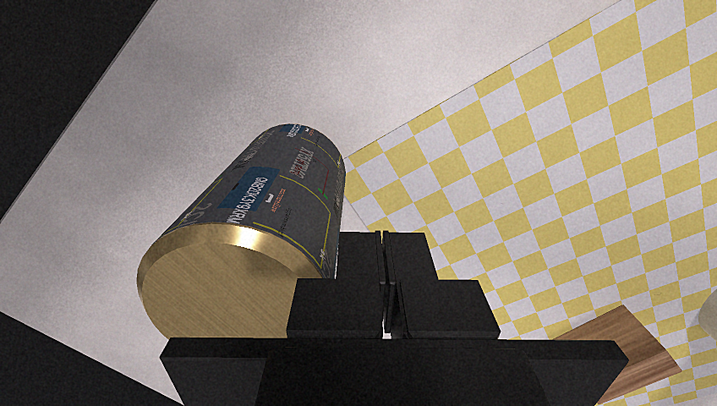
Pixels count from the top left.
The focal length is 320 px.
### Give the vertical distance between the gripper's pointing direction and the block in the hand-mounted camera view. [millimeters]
down: 142

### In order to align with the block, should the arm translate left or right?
right

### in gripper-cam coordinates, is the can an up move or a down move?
up

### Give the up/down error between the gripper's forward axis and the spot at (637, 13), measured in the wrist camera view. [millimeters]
up: 78

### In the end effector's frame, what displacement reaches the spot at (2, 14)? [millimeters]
left: 285; up: 77; forward: 194

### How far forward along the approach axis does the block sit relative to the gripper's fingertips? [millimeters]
57

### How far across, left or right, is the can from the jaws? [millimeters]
left: 41

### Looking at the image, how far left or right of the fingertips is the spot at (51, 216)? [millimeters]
left: 236

